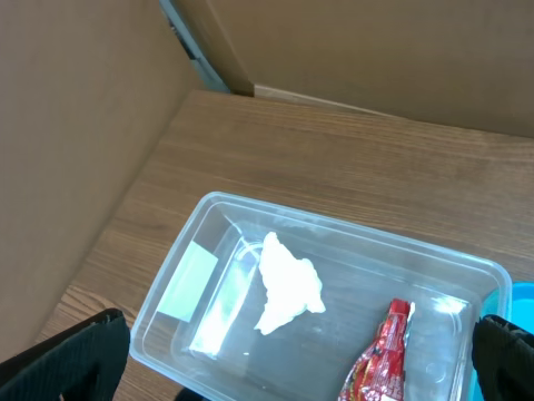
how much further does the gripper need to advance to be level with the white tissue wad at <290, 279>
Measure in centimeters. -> about 24.6 cm
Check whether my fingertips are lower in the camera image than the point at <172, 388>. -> no
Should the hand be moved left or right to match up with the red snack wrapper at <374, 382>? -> right
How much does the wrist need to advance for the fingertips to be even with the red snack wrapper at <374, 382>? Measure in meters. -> about 0.163 m
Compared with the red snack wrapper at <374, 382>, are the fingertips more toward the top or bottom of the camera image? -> top
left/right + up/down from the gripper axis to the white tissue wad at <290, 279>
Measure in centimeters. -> 1.2 cm to the left, 17.6 cm down
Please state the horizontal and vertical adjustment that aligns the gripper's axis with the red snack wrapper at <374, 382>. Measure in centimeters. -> 6.9 cm to the right, 23.4 cm down
